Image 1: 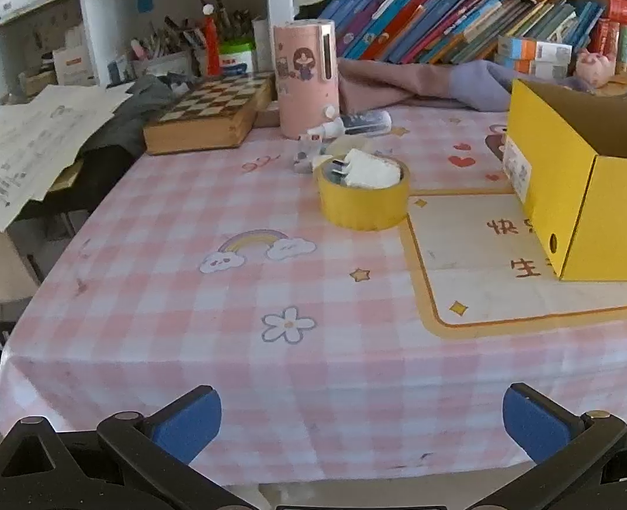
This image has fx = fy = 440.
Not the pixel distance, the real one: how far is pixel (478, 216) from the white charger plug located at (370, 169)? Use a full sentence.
The 3D distance between pixel (478, 216) and the white charger plug located at (370, 169) comes to 4.7in.
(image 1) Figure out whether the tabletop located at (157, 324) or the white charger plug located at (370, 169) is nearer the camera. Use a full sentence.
Looking at the white charger plug located at (370, 169) and the tabletop located at (157, 324), the camera sits closer to the tabletop.
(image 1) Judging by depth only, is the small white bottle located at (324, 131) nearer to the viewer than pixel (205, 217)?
No.
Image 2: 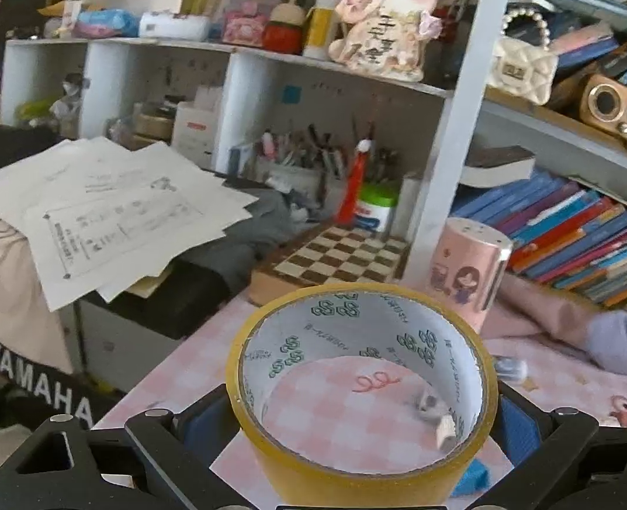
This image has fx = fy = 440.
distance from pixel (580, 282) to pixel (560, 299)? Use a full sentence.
Between pixel (580, 282) and pixel (560, 299), the distance is 5.7in.
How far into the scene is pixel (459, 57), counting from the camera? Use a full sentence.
Relative to the camera, pixel (459, 57) sits at a depth of 22.9in.
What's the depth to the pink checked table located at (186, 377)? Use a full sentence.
From the lens, the pink checked table located at (186, 377) is about 15.7in away.
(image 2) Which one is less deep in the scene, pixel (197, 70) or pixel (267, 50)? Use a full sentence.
Of pixel (197, 70) and pixel (267, 50), the shallower in depth is pixel (267, 50).
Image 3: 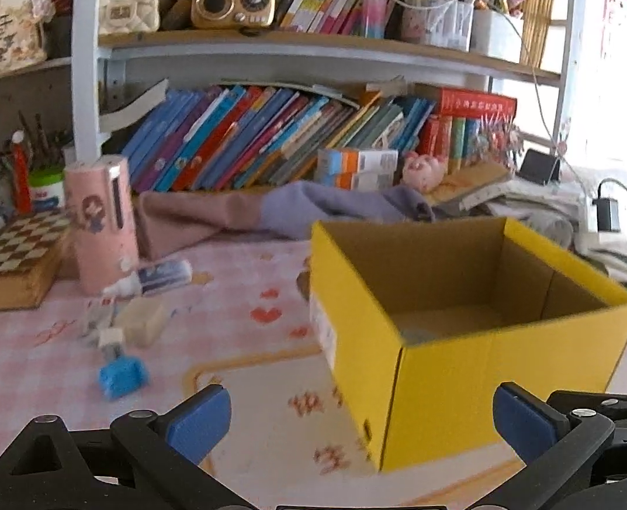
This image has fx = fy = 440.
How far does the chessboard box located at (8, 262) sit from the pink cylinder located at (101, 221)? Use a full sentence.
Measured in 3D, the distance from the pink cylinder located at (101, 221) to the chessboard box located at (8, 262) is 6.5in.
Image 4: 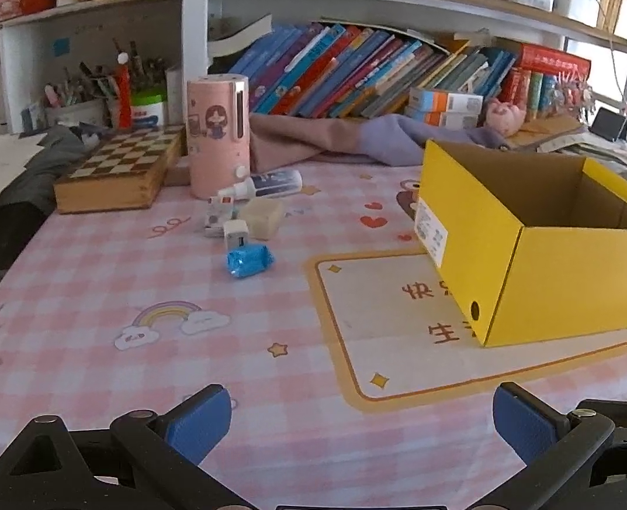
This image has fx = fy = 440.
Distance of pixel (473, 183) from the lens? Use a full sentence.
From the look of it, pixel (473, 183) is 14.2in from the camera.
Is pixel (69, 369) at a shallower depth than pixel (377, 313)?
Yes.
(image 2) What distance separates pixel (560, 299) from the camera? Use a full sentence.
From where the picture was taken, pixel (560, 299) is about 23.0in away.
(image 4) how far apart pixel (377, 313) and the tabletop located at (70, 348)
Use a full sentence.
The real-world distance between pixel (377, 313) and the tabletop located at (70, 348) is approximately 10.9in.
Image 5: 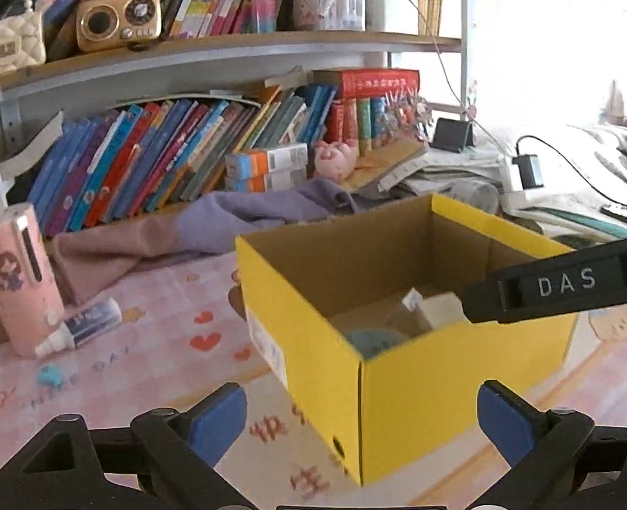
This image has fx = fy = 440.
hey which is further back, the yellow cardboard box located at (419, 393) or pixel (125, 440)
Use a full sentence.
Between the yellow cardboard box located at (419, 393) and pixel (125, 440), the greater distance from the camera belongs to the yellow cardboard box located at (419, 393).
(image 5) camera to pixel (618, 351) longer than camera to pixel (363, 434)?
Yes.
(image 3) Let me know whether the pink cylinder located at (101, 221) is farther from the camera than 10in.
Yes.
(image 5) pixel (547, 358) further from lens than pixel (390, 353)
Yes.
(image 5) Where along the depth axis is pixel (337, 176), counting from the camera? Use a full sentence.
The distance from the camera to pixel (337, 176) comes out to 30.7in.
